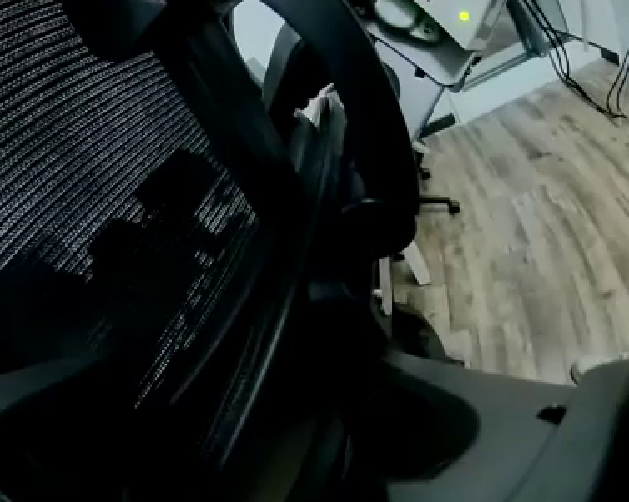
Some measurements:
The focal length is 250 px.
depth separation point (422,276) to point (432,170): 0.45 m
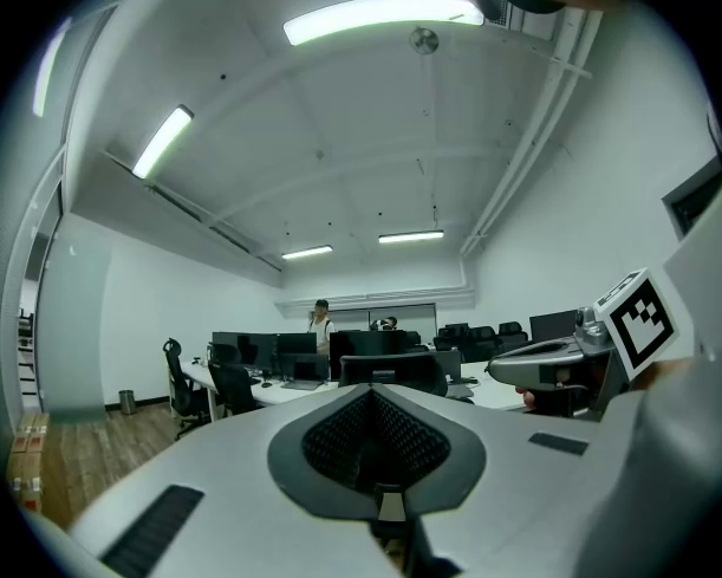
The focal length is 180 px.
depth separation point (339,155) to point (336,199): 1.04 m
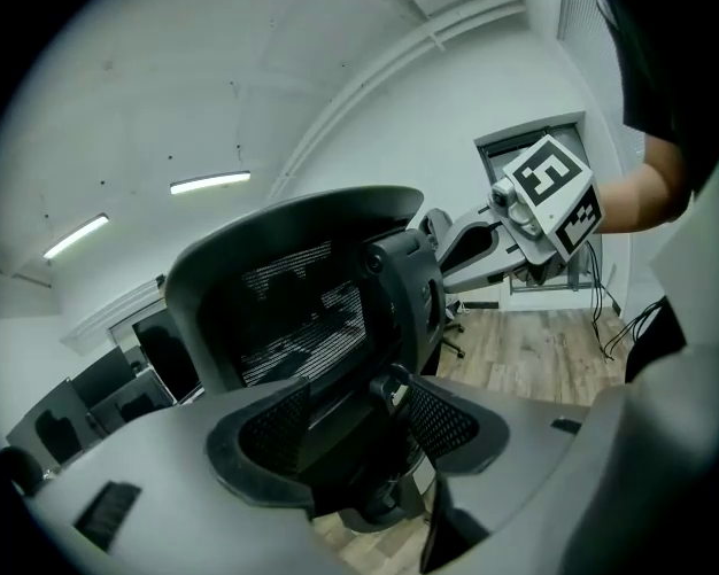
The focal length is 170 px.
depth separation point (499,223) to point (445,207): 1.88 m
